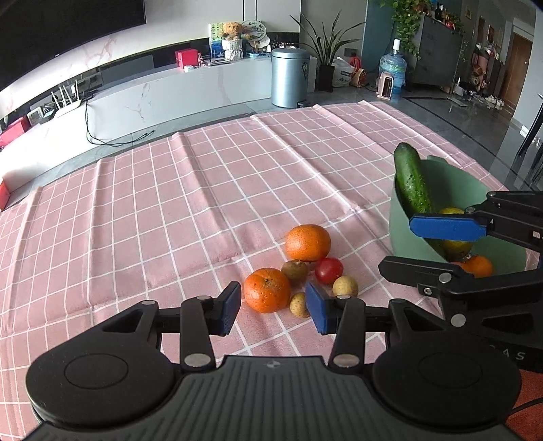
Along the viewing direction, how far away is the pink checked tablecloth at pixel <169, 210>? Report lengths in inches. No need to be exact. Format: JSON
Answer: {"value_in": 13}
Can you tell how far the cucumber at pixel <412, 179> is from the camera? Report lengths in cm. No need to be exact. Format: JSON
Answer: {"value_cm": 23}
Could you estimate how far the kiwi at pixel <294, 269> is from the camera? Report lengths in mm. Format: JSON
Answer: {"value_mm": 242}
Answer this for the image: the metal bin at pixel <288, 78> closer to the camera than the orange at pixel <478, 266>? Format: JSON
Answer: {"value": false}
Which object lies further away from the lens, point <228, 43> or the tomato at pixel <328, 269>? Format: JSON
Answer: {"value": "point <228, 43>"}
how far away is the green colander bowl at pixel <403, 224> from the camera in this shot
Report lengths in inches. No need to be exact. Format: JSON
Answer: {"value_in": 8}
